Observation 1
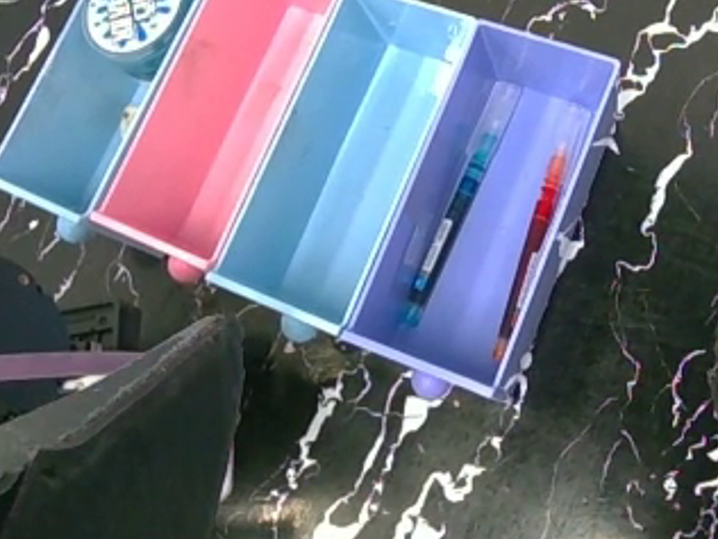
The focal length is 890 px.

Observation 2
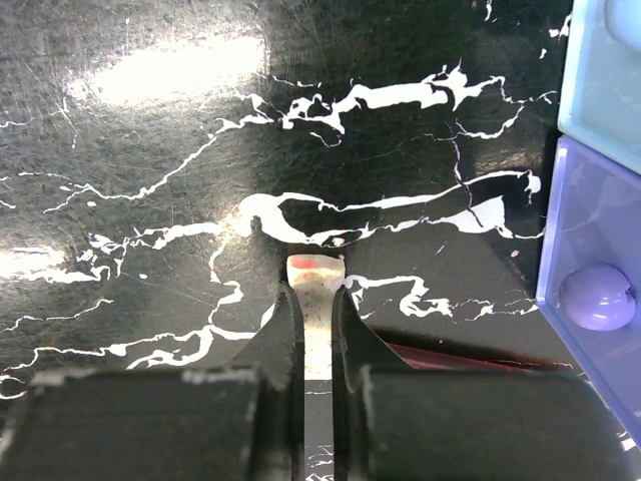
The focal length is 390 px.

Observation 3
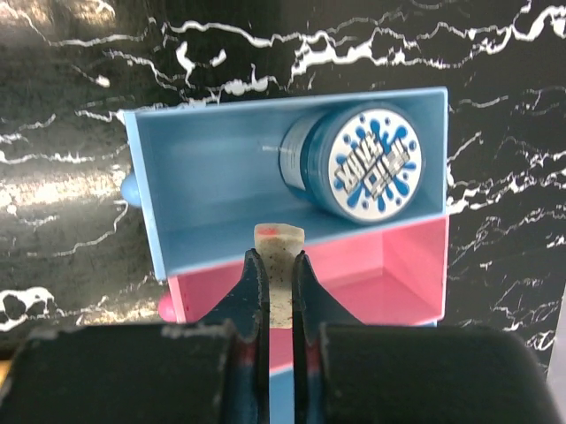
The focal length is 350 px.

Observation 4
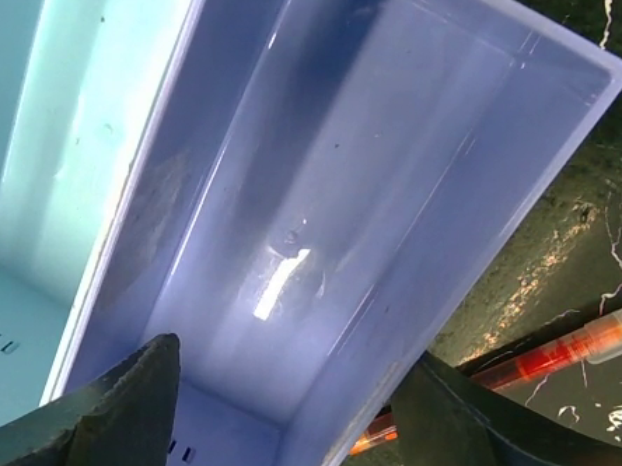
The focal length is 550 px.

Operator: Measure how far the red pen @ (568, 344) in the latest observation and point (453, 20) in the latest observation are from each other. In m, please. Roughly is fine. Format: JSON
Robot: {"value_m": 0.12}
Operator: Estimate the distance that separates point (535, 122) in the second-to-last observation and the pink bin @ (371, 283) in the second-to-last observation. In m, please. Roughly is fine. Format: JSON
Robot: {"value_m": 0.22}
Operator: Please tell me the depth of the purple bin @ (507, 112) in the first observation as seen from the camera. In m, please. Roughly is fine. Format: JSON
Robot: {"value_m": 0.48}
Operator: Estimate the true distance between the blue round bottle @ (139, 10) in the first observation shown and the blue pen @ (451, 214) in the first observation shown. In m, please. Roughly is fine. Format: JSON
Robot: {"value_m": 0.20}
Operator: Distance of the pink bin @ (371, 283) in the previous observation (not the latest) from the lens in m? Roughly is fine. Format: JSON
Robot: {"value_m": 0.28}
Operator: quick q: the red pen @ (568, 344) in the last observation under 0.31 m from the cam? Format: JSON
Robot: {"value": true}
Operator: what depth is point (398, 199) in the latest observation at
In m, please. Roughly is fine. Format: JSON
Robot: {"value_m": 0.18}
